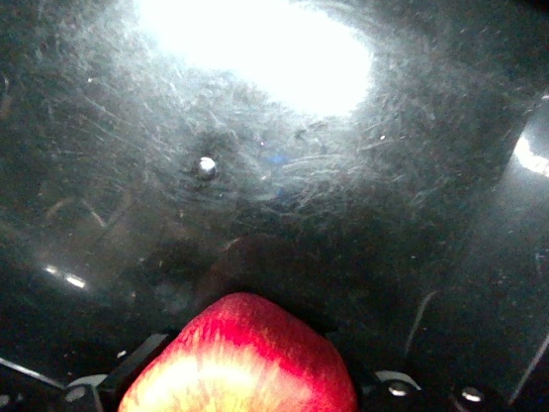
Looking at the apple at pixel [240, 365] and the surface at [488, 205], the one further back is the surface at [488, 205].
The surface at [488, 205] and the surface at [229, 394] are 11 cm apart.
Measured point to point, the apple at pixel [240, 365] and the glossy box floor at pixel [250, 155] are 7 cm apart.
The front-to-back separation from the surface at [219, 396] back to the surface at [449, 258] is 4 cm.
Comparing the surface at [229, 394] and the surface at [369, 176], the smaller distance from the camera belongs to the surface at [229, 394].
